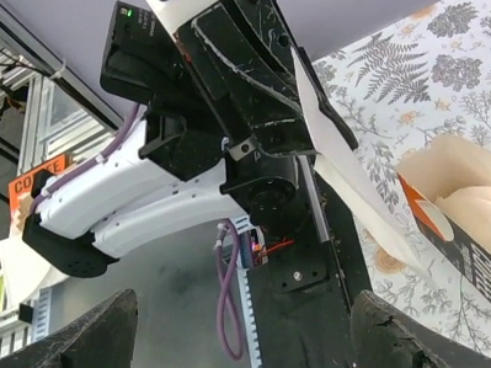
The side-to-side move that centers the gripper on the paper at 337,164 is 53 mm to the right.
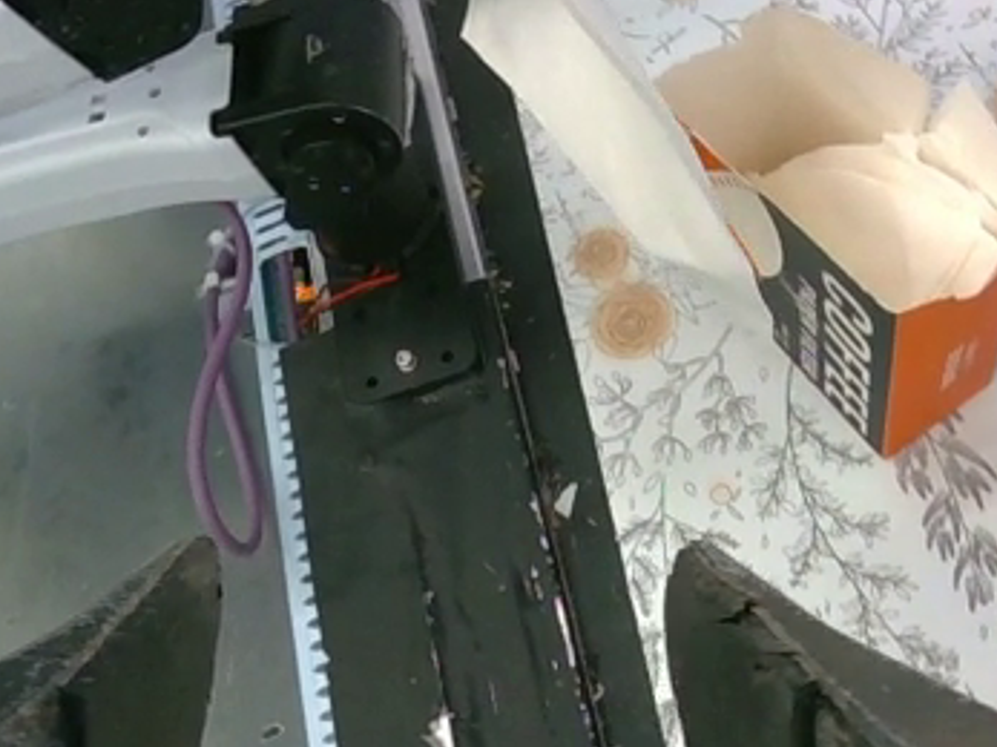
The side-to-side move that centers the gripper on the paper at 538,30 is 22 mm to the right.
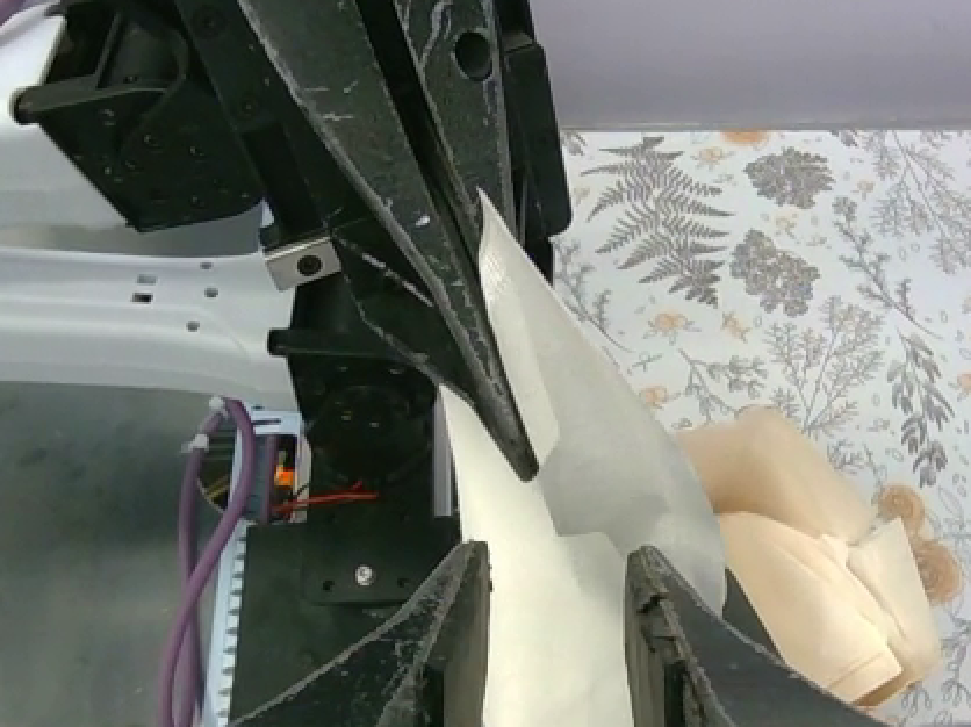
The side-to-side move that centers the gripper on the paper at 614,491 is 12 mm to the right.
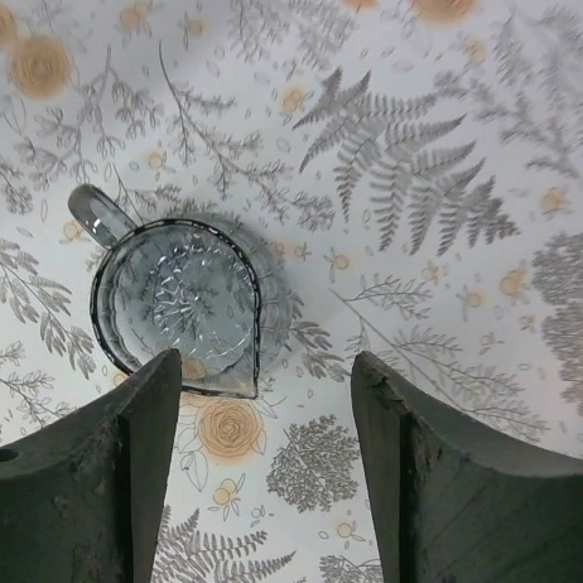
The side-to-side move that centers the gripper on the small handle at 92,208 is 80 mm to the left.
